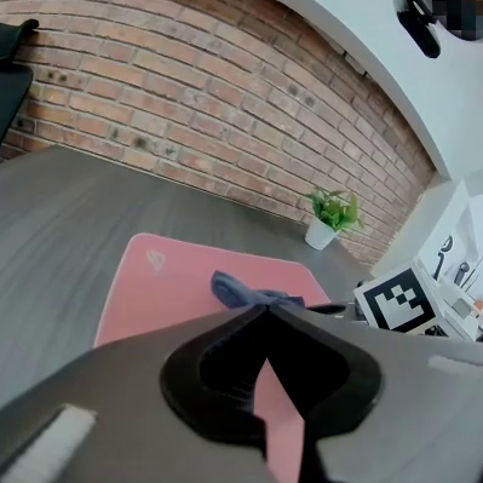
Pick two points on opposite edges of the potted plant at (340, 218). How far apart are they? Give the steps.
Actual span ≈ 15.2 cm
Endpoints: (315, 217), (360, 219)
Span in pixels = sqrt((360 - 315)^2 + (219 - 217)^2) = 45 px
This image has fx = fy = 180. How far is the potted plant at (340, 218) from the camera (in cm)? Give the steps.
Depth = focal length * actual span / span in pixels = 180 * 15.2 / 45 = 60.8 cm
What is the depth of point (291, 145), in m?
0.633
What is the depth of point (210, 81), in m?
0.463
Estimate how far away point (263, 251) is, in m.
0.452
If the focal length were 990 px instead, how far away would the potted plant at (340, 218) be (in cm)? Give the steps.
Depth = focal length * actual span / span in pixels = 990 * 15.2 / 45 = 334.4 cm
